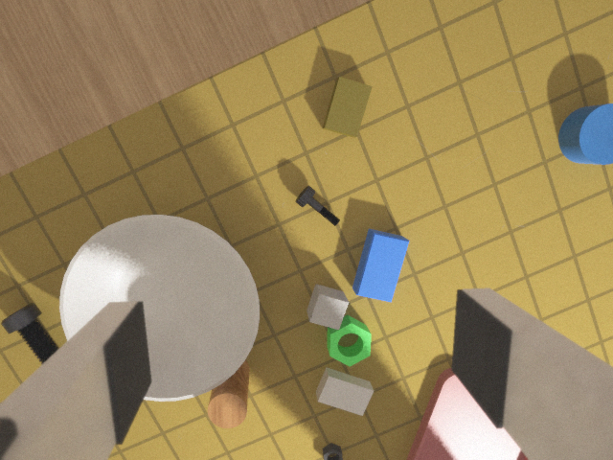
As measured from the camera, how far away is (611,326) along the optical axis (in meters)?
0.444

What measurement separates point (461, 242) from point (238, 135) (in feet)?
0.763

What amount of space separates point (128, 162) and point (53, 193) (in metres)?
0.075

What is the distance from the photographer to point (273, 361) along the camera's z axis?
0.417m

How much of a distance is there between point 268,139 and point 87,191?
6.71 inches

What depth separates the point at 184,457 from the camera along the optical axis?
429 mm

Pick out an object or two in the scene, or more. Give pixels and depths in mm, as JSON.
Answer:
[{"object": "cylinder", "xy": [230, 400], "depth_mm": 349}, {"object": "bowl", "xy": [176, 297], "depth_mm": 390}, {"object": "bolt", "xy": [315, 204], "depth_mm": 376}, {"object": "block", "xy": [380, 264], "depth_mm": 386}, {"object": "cube", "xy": [327, 307], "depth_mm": 380}, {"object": "nut", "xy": [353, 350], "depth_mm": 412}]

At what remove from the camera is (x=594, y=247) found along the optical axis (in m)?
0.425

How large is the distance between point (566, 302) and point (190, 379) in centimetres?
37.3

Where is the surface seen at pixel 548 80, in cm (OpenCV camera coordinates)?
(21.4, -13.3, 38.8)

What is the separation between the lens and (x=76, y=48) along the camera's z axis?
44.71 inches

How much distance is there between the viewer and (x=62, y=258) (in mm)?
376

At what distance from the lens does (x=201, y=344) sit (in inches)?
15.38

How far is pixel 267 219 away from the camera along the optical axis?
1.273 feet

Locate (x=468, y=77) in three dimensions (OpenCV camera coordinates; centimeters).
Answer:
(14.3, -13.5, 38.1)

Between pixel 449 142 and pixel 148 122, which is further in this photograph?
pixel 449 142
